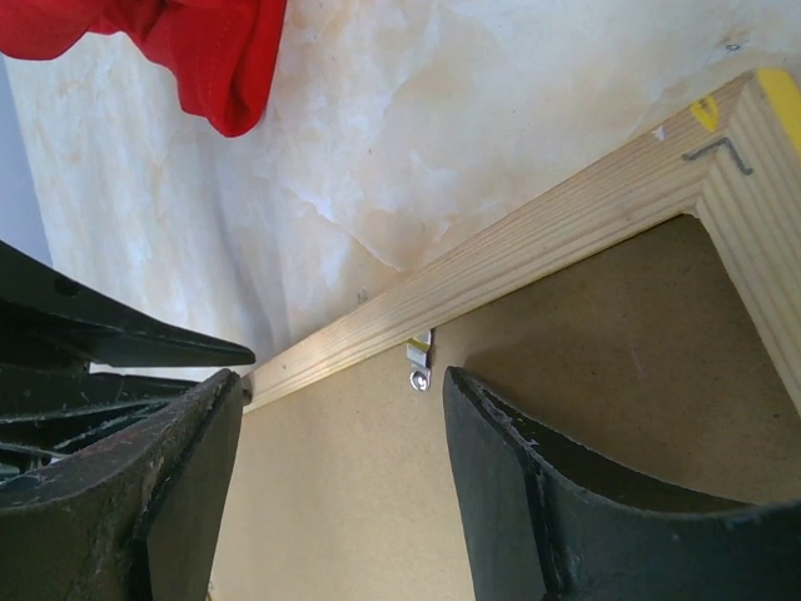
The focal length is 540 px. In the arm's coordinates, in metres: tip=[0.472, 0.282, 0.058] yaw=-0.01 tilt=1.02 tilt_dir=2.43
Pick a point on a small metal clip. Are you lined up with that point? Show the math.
Small metal clip: pixel (419, 363)
Going straight down, the gripper lands at: (414, 355)
Gap right in the image ≈ 0.001 m
Gap up in the image ≈ -0.003 m
Image right, in the arm's axes = (cos(yaw), sin(yaw)) = (cos(-0.01), sin(-0.01)) = (1.000, -0.010)
Image up, in the arm's axes = (-sin(yaw), cos(yaw)) = (0.010, 1.000)
Move = gap right × image right + gap up × image up = 0.001 × (1.000, -0.010) + (-0.003) × (0.010, 1.000) = (0.001, -0.003) m
Goal = tip + move = (0.472, 0.282) + (0.001, -0.003) = (0.473, 0.279) m
Length of the move = √(0.001² + (-0.003)²) = 0.003 m
Lined up (within 0.02 m)? 0.003 < 0.02, so yes
